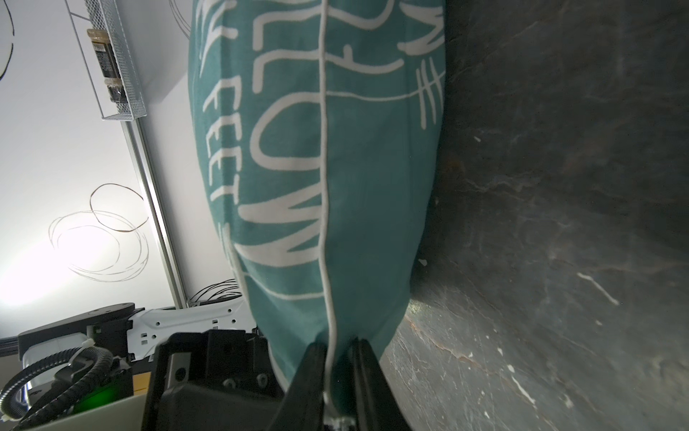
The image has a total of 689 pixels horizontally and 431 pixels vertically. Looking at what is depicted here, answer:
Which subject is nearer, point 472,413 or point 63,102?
point 472,413

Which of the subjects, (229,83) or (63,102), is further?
(63,102)

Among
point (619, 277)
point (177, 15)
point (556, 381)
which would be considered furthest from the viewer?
point (177, 15)

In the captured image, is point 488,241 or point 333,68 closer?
point 333,68

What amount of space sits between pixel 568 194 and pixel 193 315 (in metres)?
0.51

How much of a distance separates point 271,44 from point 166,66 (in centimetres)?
59.1

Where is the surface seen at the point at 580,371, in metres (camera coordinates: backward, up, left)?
(-0.112, -0.068, -0.113)

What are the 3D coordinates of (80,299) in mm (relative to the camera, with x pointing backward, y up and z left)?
(-665, -218, 714)

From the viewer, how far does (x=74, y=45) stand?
0.47m

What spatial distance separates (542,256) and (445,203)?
0.07 m

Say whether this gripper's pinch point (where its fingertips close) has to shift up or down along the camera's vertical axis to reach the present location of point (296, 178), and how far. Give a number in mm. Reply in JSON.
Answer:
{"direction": "up", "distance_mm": 64}

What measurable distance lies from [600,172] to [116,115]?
655 mm

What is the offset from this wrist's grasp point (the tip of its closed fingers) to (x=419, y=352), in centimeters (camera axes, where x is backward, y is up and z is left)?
(-13.6, -7.2, -7.7)

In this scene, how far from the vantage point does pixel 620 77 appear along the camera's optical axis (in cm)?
9.2

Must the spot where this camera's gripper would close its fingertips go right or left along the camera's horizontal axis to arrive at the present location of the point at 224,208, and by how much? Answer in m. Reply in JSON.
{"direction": "left", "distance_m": 0.051}

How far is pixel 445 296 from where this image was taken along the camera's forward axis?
192 mm

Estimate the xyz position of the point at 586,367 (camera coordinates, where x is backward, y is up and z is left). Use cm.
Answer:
(-11.0, -6.5, -11.3)

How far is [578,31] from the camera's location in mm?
102

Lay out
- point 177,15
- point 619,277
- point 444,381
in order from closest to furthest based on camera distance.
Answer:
point 619,277
point 444,381
point 177,15

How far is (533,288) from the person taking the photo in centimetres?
12.8

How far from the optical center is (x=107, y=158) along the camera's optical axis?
55.4cm

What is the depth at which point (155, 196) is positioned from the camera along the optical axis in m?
0.60

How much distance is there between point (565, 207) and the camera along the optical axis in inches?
4.41

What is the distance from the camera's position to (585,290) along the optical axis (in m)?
0.11

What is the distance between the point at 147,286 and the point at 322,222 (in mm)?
844

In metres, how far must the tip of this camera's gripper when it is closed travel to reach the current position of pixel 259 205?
0.06

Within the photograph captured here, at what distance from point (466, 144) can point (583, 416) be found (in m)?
0.14
